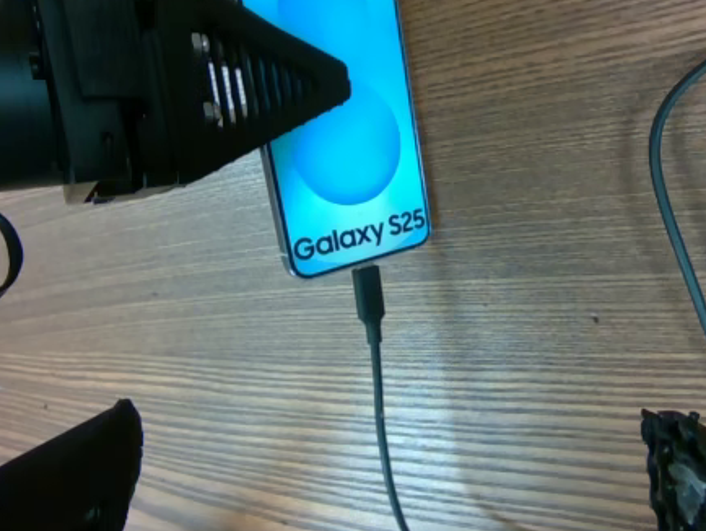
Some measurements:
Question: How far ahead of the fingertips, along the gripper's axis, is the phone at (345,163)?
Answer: 13.6 centimetres.

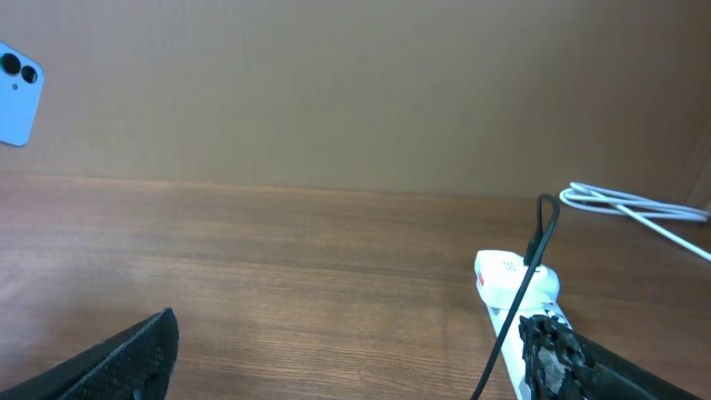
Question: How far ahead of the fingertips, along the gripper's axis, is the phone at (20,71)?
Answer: 21.0 centimetres.

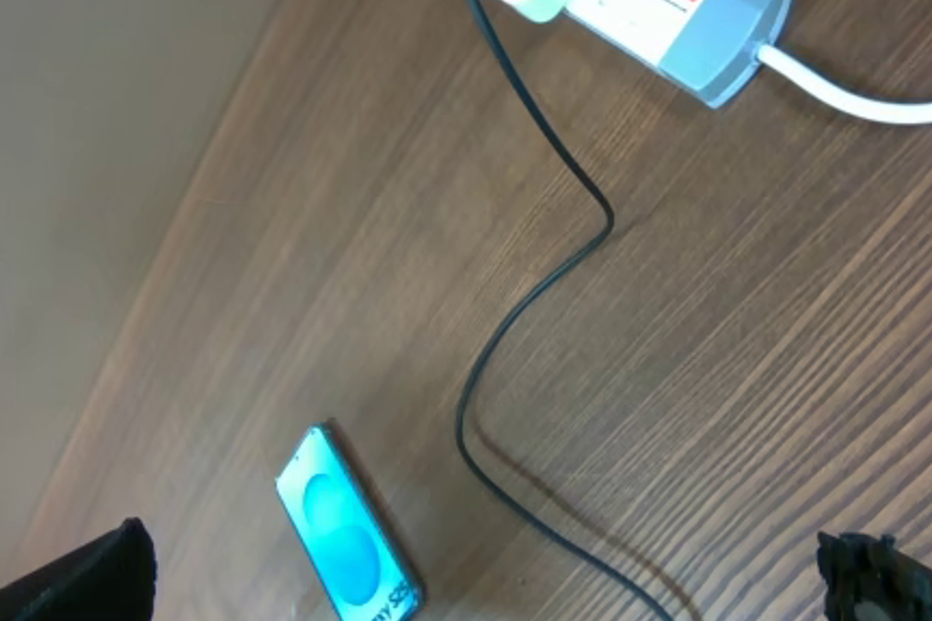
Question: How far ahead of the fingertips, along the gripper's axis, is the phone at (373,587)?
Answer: 25.2 centimetres.

